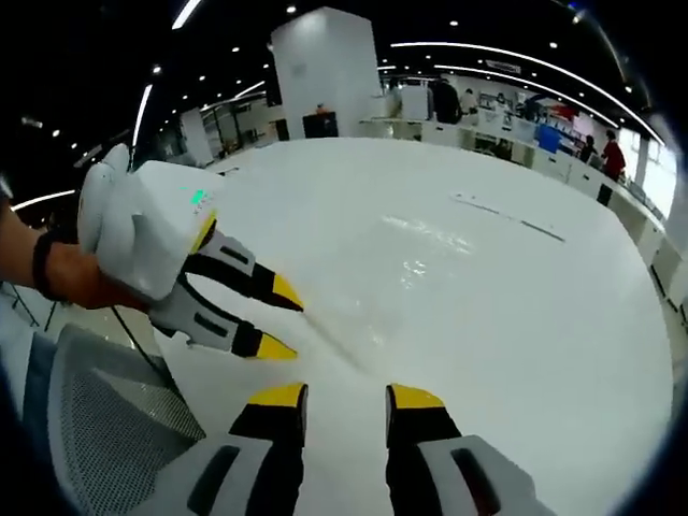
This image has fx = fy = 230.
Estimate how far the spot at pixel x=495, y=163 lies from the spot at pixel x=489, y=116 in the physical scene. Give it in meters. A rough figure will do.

Estimated: 1.27 m.

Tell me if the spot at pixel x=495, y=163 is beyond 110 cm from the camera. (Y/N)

N

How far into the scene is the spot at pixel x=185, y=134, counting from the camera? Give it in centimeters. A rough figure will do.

Looks like 295 cm.

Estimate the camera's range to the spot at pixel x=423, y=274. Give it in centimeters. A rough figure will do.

28 cm from the camera.

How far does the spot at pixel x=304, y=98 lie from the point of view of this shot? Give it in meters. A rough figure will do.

Close to 1.90 m.

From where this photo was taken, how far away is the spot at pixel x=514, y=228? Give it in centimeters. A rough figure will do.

Somewhere near 34 cm.

